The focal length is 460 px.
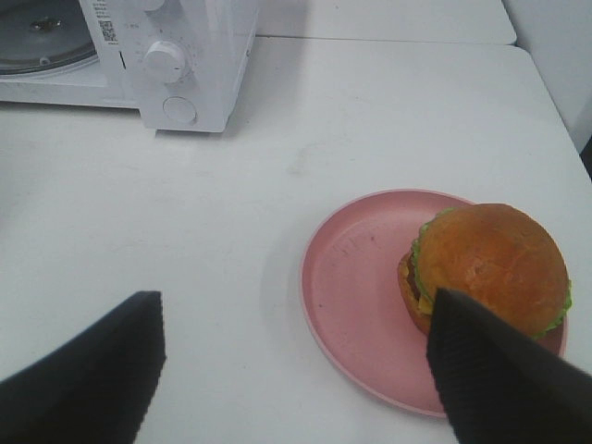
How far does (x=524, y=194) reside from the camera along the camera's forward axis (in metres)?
0.484

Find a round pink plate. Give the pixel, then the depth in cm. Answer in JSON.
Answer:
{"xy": [356, 277], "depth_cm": 41.1}

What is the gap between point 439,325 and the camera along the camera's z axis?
11.4cm

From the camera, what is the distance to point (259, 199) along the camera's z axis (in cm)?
47.9

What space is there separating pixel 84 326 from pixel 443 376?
0.350m

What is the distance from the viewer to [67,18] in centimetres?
61.5

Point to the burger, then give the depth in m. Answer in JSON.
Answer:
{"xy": [490, 254], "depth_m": 0.297}

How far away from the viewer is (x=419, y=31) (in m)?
0.709

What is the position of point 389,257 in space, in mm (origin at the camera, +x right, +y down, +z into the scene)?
(86, 49, 425)

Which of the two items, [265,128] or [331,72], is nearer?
[265,128]

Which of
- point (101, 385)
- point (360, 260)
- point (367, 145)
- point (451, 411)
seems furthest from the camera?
point (367, 145)

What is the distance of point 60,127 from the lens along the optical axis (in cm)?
55.7

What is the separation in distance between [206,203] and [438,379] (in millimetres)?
386

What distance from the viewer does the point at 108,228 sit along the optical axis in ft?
1.491

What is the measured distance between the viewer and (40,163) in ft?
1.690

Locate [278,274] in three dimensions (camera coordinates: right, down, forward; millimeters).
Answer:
(-16, 63, 417)

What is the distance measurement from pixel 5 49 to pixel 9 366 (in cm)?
39.8

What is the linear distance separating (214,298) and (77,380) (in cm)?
33.1

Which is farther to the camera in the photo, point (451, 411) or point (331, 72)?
point (331, 72)
